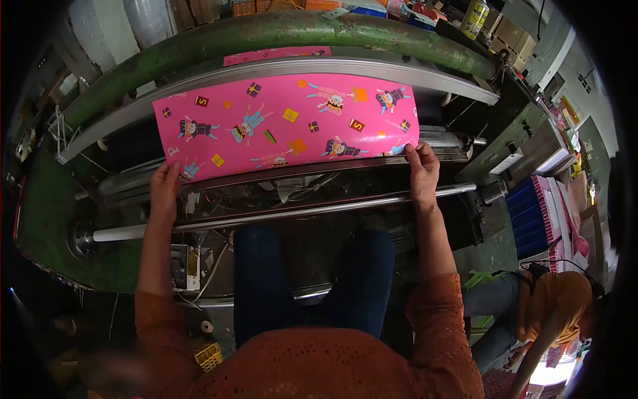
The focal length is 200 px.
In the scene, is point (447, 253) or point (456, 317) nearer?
point (456, 317)

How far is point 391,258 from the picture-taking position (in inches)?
20.53

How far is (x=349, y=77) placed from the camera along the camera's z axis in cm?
28.2

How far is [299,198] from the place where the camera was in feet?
3.423

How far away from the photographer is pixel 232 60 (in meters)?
0.660

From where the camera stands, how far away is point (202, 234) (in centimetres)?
92.7

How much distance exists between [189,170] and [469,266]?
1.725 meters

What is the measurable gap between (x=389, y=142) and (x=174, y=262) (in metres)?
0.974

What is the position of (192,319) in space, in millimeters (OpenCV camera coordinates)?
(-665, 642, 850)

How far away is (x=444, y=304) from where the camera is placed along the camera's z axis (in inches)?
10.65

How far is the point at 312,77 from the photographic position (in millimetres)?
275

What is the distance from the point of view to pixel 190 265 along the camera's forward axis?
0.849m

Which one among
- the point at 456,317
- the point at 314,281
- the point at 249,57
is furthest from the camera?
the point at 314,281

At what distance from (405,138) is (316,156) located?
166mm

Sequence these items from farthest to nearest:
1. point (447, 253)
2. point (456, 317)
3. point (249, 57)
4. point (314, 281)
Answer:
point (314, 281) → point (249, 57) → point (447, 253) → point (456, 317)

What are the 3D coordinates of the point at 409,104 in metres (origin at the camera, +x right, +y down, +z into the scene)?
(0.175, -0.179, 0.309)

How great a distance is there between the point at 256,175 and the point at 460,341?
471 millimetres

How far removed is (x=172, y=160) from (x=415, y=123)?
1.479 ft

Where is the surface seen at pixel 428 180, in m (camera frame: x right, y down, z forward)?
(0.205, -0.039, 0.316)

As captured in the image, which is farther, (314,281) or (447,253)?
(314,281)

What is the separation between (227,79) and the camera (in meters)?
0.261

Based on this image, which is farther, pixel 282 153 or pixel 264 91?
pixel 282 153

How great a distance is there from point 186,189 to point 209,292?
729mm
